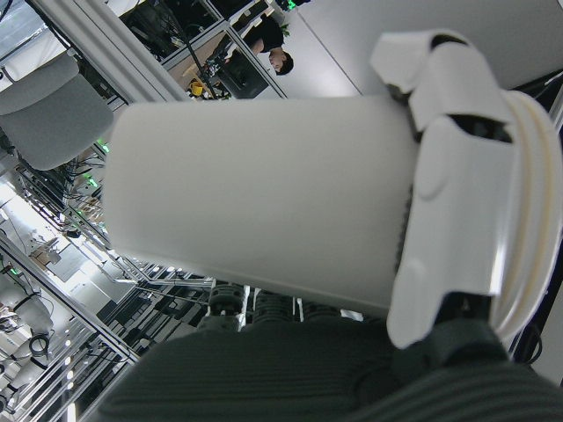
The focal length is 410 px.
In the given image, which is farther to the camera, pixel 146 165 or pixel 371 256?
pixel 146 165

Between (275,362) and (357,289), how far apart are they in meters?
0.04

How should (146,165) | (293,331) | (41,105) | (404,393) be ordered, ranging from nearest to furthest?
(404,393) < (293,331) < (146,165) < (41,105)

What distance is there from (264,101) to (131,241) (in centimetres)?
6.6

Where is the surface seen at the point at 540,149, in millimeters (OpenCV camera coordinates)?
(61, -15, 96)

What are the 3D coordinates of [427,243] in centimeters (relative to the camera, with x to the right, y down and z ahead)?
(2.7, 0.6, 7.6)

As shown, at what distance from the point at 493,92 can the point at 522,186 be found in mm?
26

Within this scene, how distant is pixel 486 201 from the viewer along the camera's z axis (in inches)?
2.88

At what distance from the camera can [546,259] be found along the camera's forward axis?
0.10m

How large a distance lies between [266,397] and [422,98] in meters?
0.07

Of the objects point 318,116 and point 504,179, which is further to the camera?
point 318,116

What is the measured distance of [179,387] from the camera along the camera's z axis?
0.256 feet

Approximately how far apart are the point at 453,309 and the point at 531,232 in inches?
1.47

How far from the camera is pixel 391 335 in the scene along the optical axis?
8.5cm

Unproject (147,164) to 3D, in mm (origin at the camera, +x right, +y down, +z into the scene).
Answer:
(-43, -16, 131)

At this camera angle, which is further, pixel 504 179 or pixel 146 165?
pixel 146 165

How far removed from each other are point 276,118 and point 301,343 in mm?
62

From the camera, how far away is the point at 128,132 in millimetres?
136

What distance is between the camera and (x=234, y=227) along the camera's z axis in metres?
0.12

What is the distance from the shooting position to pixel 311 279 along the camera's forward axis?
4.67 inches

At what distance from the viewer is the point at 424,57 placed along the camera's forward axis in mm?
88

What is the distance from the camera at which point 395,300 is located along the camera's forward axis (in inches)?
3.26

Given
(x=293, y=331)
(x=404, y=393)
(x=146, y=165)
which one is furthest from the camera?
(x=146, y=165)
